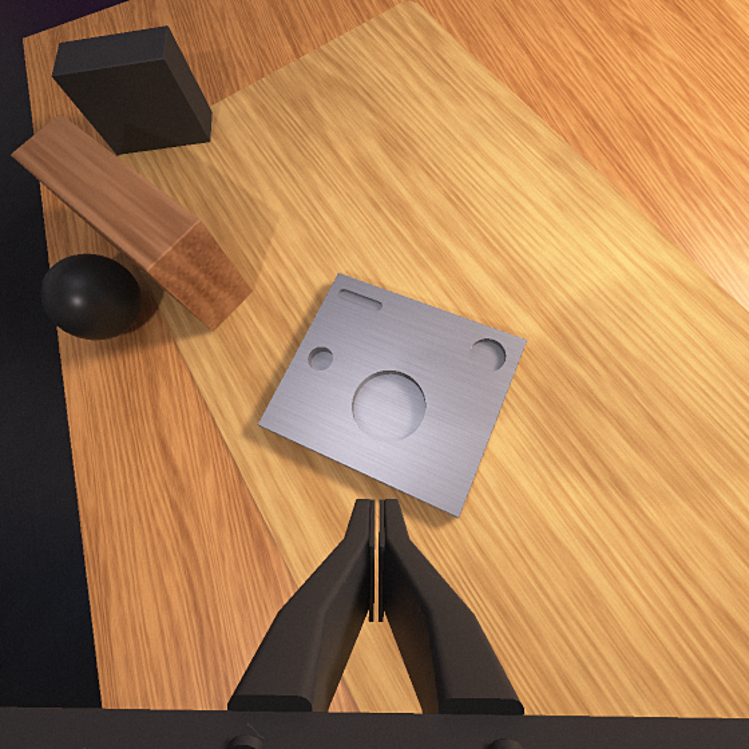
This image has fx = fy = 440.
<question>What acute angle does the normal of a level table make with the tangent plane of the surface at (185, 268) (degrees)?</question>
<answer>0 degrees</answer>
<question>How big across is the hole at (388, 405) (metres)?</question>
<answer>0.045 m</answer>
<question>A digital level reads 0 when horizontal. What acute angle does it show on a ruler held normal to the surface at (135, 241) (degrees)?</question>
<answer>90 degrees</answer>
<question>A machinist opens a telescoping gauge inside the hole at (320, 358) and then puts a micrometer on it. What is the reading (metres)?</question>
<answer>0.016 m</answer>
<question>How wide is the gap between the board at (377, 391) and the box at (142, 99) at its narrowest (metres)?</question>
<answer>0.178 m</answer>
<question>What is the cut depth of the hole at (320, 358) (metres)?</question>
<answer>0.009 m</answer>
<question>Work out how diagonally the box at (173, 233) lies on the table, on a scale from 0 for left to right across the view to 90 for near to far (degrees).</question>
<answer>40 degrees</answer>
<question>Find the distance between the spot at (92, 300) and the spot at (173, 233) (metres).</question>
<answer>0.077 m</answer>
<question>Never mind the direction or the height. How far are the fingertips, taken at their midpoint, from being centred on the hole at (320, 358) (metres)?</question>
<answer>0.113 m</answer>
